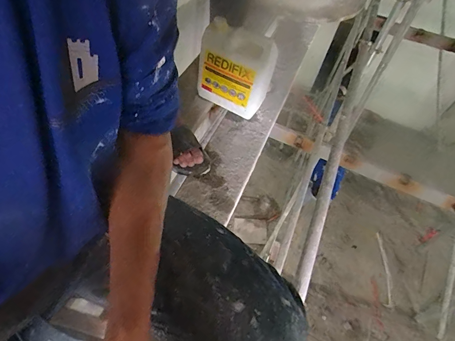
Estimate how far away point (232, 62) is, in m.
0.922
